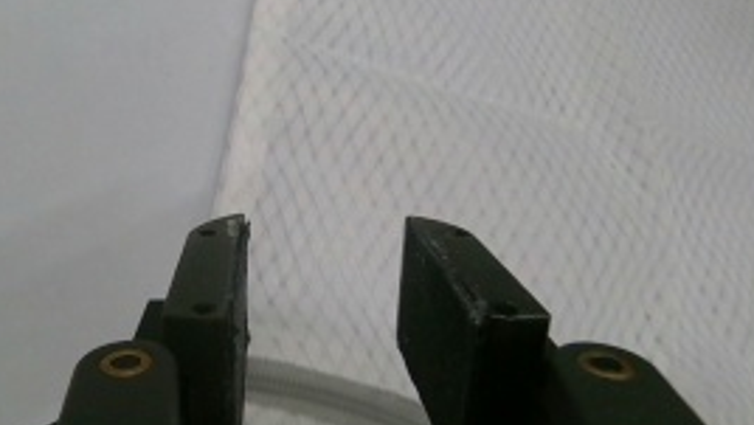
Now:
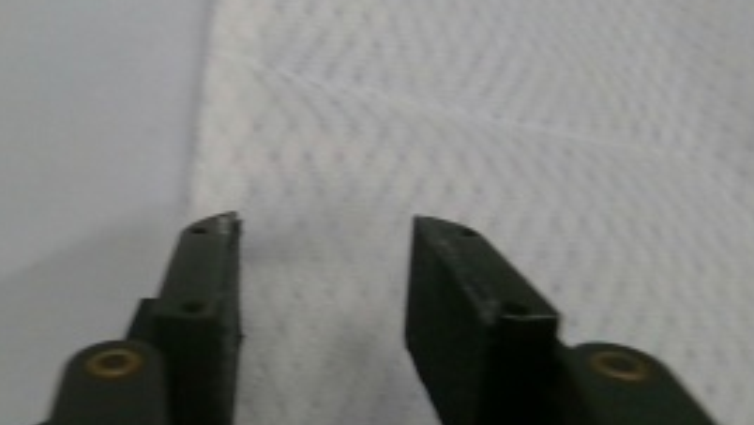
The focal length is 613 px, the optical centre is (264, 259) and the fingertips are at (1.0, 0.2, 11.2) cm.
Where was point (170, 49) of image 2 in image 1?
[217, 19]
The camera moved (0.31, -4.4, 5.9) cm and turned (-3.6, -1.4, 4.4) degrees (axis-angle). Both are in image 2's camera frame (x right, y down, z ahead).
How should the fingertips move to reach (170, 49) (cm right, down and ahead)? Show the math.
In image 1: (217, 19)
Lens distortion: small
Without the rotation = (217, 19) rotated by (3.6, 1.4, -4.4) degrees = (211, -22)
Disparity in y = -22 - 49 = -71 px
Pixels from centre = -22 - 259 = -281 px
Depth = (focal length · move down - pixels from centre · move ahead) / disparity = (613 · (-4.4) - (-281) · 5.9) / (-71) = (-2697.2 - (-1657.9)) / (-71) = -1039.3 / (-71) = 14.6 cm
Right of the camera = (x - centre x) · depth / focal length = (170 - 264) · 14.6 / 613 = -2.2 cm
Down from the camera = (y - centre y) · depth / focal length = (49 - 259) · 14.6 / 613 = -5.0 cm
From the fingertips = (right, down, depth) - fingertips = (-2.2, -5.0, 14.6) - (1.0, 0.2, 11.2) = (-3.2, -5.2, 3.4) cm
Would the fingertips close on that exact spot? no
